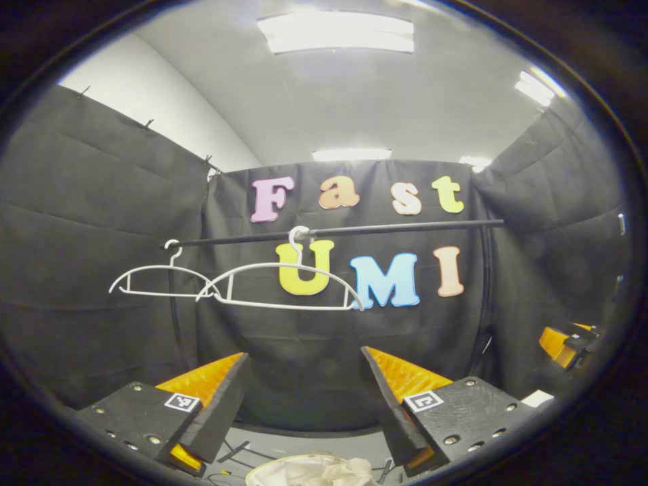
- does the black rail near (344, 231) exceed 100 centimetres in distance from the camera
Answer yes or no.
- no
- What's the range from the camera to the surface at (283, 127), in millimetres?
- 2364 millimetres
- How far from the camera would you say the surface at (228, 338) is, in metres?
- 0.952 metres
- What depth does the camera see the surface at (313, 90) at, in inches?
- 69.2 inches
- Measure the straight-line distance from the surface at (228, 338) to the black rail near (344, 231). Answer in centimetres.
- 94.0 centimetres
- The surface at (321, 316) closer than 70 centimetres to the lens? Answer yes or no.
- no
